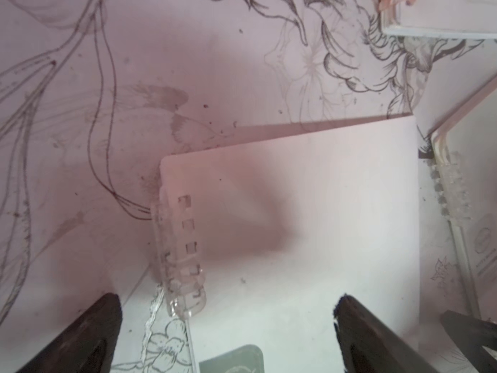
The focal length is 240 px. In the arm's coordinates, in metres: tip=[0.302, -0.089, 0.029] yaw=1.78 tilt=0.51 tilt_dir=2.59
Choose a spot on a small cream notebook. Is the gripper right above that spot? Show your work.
Small cream notebook: pixel (303, 206)
Where the gripper would land: (215, 282)
Offset right in the image ≈ 0.047 m
Offset up in the image ≈ 0.030 m
Image right, in the arm's axes = (cos(yaw), sin(yaw)) = (cos(1.78), sin(1.78)) = (-0.208, 0.978)
Image up, in the arm's axes = (-sin(yaw), cos(yaw)) = (-0.978, -0.208)
Move = offset right × image right + offset up × image up = 0.047 × (-0.208, 0.978) + 0.030 × (-0.978, -0.208) = (-0.039, 0.040) m
Target = tip + move = (0.302, -0.089) + (-0.039, 0.040) = (0.263, -0.049) m
Length of the move = √((-0.039)² + 0.040²) = 0.056 m
Lined up (within 0.02 m)? 0.056 ≥ 0.02, so no
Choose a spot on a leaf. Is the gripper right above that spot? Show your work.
Leaf: pixel (269, 0)
Where the gripper would land: (215, 282)
Offset right in the image ≈ 0.026 m
Offset up in the image ≈ 0.119 m
Image right, in the arm's axes = (cos(yaw), sin(yaw)) = (cos(1.78), sin(1.78)) = (-0.208, 0.978)
Image up, in the arm's axes = (-sin(yaw), cos(yaw)) = (-0.978, -0.208)
Move = offset right × image right + offset up × image up = 0.026 × (-0.208, 0.978) + 0.119 × (-0.978, -0.208) = (-0.122, 0.001) m
Target = tip + move = (0.302, -0.089) + (-0.122, 0.001) = (0.180, -0.088) m
Length of the move = √((-0.122)² + 0.001²) = 0.122 m
Lined up (within 0.02 m)? 0.122 ≥ 0.02, so no
